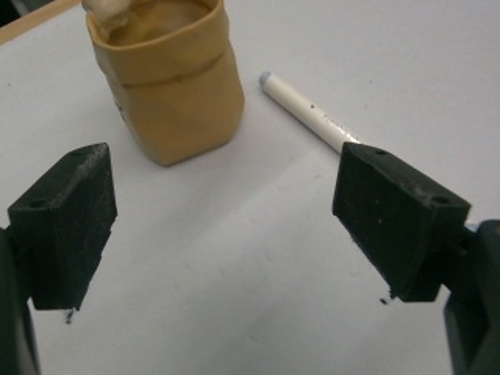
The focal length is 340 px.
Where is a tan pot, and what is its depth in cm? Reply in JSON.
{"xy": [172, 74], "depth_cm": 15.3}
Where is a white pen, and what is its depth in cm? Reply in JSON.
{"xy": [303, 108], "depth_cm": 19.7}
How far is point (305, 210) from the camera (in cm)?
16.9
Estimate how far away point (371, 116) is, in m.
0.198
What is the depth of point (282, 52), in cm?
25.0
